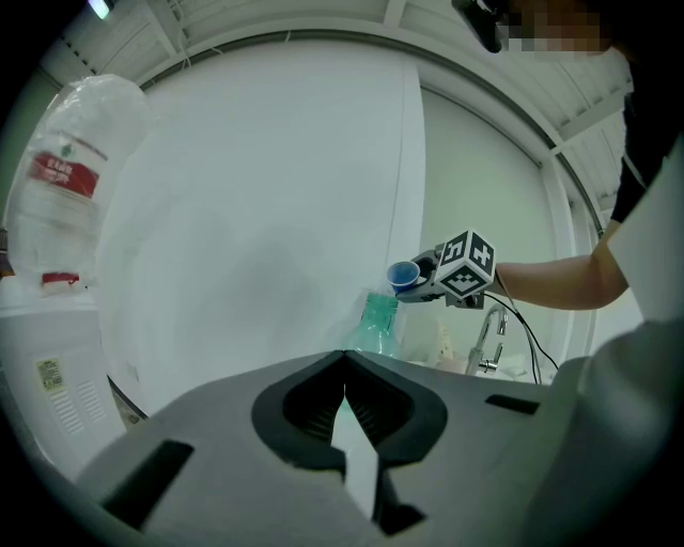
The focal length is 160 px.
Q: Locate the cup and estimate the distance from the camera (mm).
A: column 403, row 277, 350 millimeters
